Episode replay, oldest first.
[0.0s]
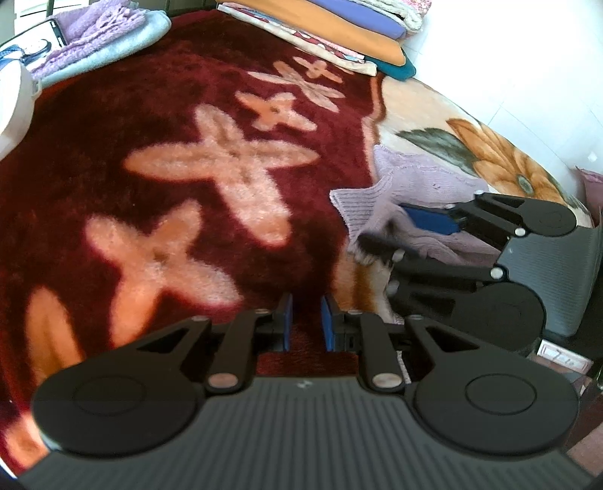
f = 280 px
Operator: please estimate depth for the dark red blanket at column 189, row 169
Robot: ~202 millimeters
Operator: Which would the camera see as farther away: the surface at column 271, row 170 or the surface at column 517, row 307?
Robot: the surface at column 271, row 170
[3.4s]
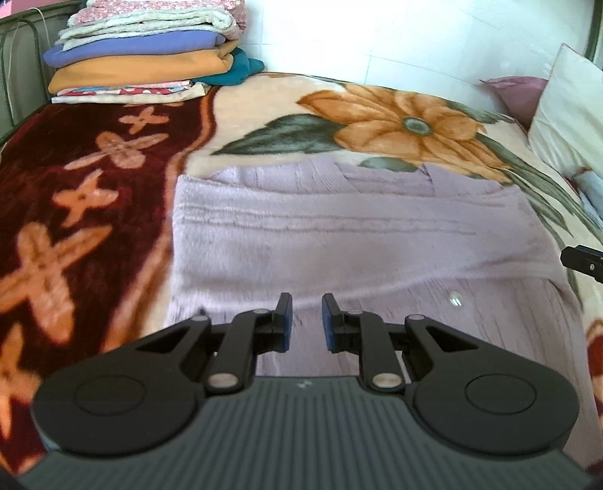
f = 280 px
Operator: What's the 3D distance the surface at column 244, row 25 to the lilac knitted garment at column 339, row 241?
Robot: ~680 millimeters
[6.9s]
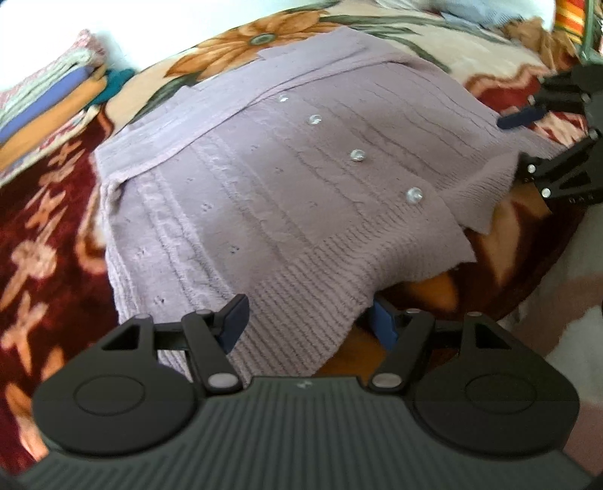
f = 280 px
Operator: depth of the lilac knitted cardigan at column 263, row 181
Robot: ~226 millimeters
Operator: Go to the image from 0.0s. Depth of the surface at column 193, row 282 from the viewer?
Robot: ~152 millimeters
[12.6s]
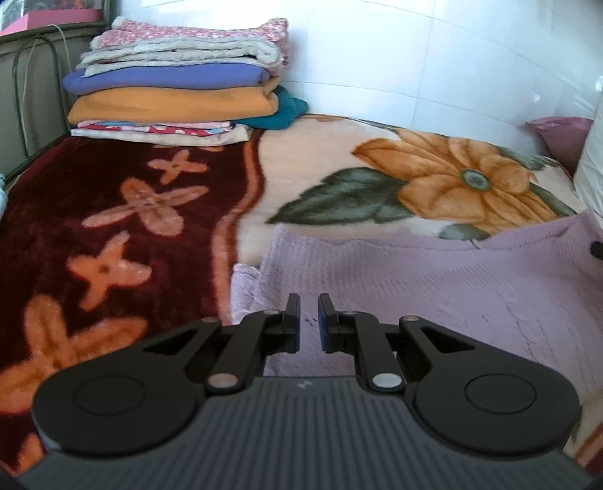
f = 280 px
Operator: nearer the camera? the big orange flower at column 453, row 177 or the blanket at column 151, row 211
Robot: the blanket
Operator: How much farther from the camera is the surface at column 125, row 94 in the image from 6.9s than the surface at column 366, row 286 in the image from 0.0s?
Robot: 353 millimeters
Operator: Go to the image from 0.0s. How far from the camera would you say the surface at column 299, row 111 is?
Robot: ~331 millimeters
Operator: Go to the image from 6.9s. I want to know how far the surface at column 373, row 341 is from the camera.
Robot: ~145 millimeters
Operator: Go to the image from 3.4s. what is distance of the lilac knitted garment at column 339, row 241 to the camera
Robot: ~254 millimeters
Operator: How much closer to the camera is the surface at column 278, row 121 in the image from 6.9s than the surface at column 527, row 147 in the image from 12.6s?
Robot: 498 millimeters
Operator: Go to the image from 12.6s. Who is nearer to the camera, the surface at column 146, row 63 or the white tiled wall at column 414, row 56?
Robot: the surface at column 146, row 63
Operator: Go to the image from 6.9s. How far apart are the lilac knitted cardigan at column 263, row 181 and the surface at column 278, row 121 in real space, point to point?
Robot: ~89 millimeters
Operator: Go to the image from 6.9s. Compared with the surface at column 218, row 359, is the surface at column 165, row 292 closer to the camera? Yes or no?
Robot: no
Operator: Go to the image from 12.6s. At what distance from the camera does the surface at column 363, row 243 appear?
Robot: ~282 millimeters
